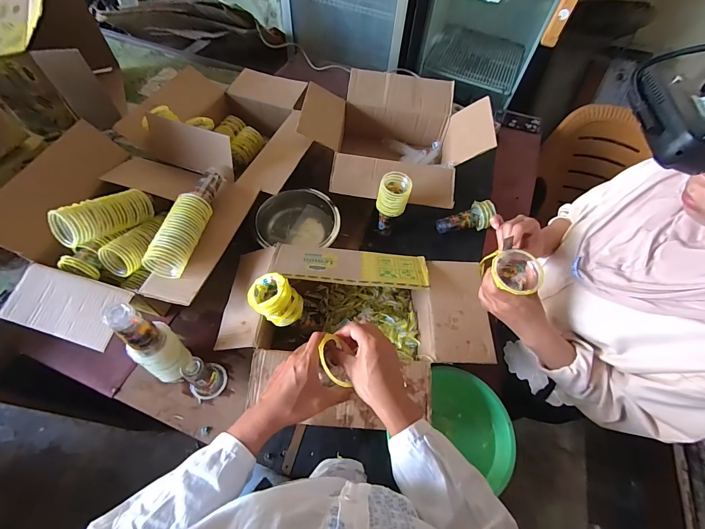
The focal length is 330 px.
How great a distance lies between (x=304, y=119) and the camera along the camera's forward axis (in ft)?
2.944

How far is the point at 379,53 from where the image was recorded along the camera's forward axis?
1341 mm

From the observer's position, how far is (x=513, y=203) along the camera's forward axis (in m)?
1.004

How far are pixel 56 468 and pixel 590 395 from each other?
164.0cm

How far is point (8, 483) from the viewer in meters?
1.117

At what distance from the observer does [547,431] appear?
1319 mm

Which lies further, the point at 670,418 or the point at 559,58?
the point at 559,58

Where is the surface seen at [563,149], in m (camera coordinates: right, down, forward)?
(0.825, -0.448, 1.287)

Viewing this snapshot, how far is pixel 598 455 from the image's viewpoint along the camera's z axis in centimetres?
126.6

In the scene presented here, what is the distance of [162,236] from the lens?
0.654 metres

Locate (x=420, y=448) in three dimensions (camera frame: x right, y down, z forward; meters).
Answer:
(0.080, 0.215, 0.386)

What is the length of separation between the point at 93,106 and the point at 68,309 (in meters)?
0.638

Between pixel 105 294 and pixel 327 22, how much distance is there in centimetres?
131.6

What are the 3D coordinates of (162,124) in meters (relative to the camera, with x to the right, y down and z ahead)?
(-0.457, -0.337, 0.790)

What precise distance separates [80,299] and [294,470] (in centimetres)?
54.2

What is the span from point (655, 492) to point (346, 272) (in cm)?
129.2

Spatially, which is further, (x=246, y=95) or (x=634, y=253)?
(x=246, y=95)

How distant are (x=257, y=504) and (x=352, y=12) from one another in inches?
61.25

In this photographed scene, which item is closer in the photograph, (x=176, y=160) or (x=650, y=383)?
(x=650, y=383)

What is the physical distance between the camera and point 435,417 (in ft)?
2.297

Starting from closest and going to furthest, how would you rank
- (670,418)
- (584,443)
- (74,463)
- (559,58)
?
(670,418) → (74,463) → (584,443) → (559,58)

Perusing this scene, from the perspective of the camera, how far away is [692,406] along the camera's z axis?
1.380ft

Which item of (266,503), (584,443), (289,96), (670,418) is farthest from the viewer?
(584,443)
